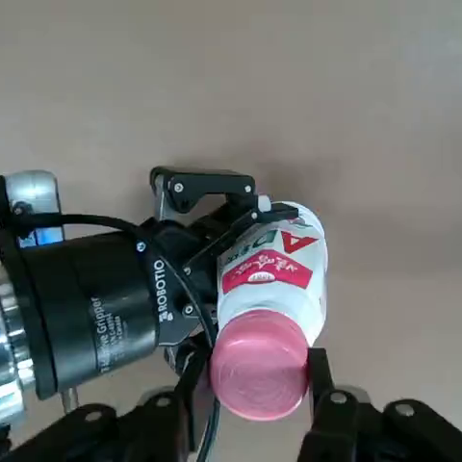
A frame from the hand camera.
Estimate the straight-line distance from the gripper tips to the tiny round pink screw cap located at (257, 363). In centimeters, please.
About 1.4 cm
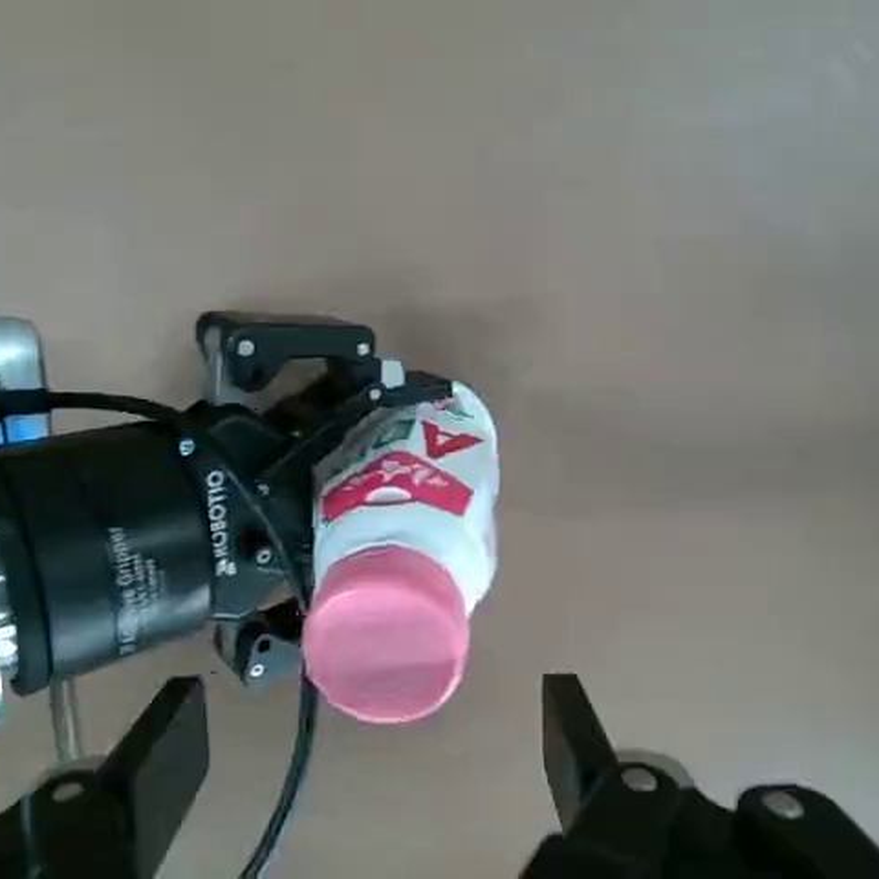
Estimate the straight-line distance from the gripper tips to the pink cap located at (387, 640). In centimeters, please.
About 1.5 cm
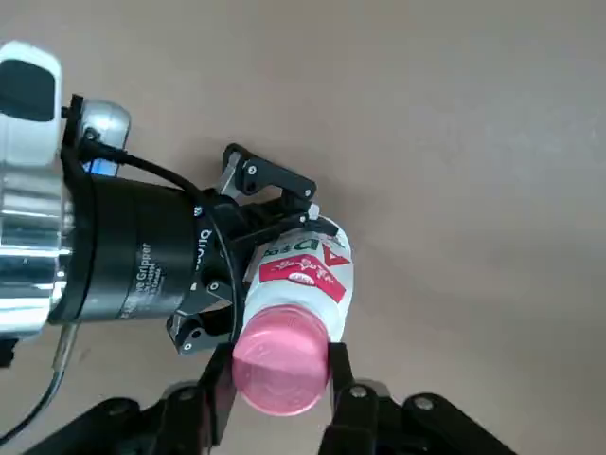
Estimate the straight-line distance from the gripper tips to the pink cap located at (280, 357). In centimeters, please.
About 1.9 cm
